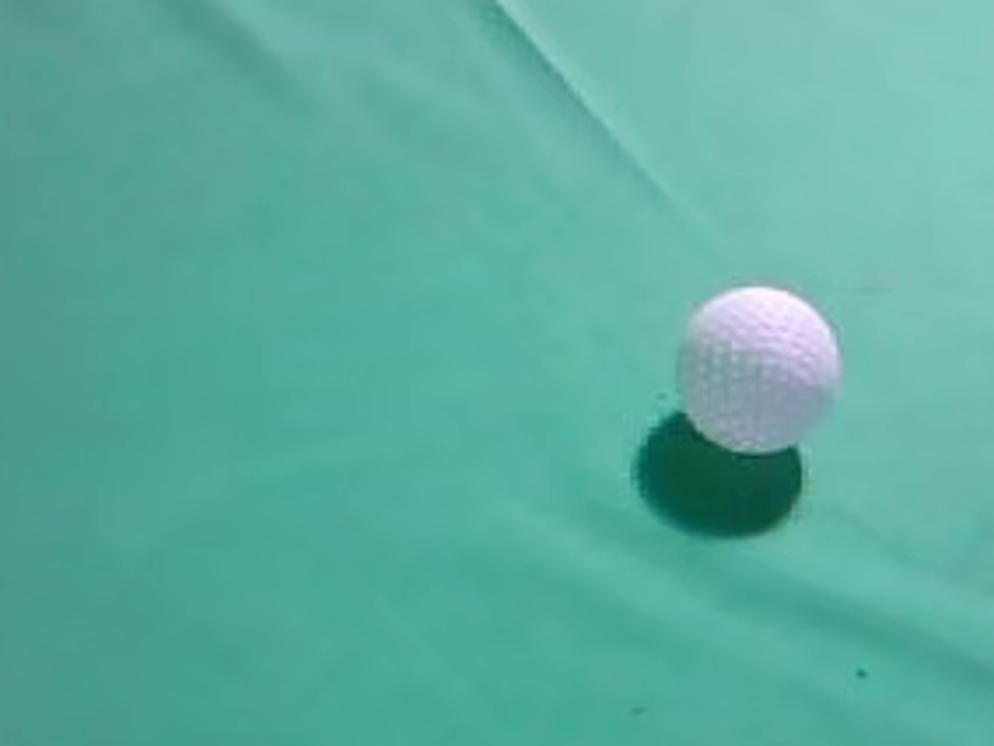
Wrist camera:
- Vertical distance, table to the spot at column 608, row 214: 0 centimeters
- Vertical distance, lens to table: 29 centimeters
